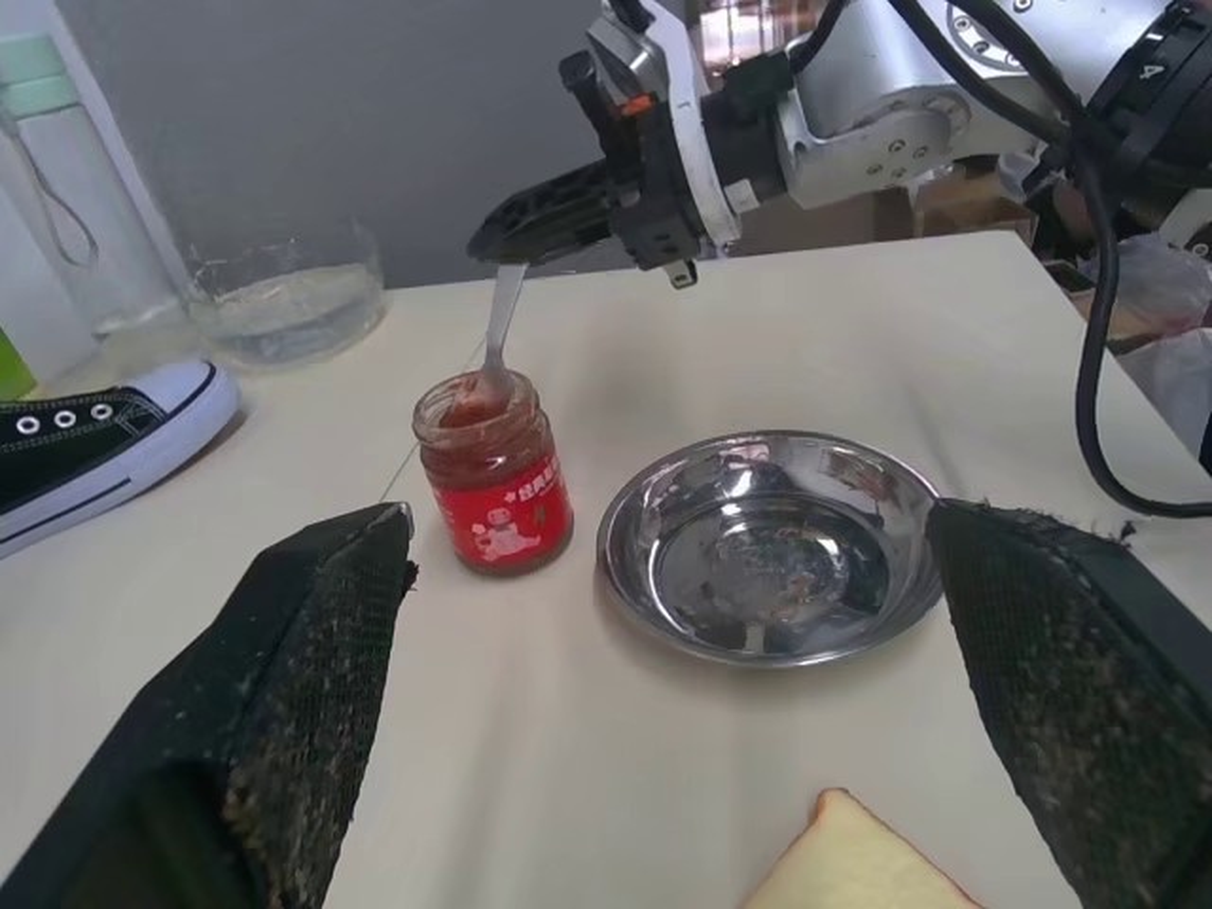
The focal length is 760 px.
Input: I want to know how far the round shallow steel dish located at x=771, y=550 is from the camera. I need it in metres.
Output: 0.317 metres
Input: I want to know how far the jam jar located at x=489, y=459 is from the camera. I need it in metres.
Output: 0.301 metres
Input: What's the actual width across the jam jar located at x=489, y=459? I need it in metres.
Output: 0.052 metres
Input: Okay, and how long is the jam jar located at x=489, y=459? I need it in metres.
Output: 0.089 metres
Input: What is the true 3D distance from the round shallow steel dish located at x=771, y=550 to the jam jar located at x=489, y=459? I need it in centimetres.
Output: 12.3 centimetres
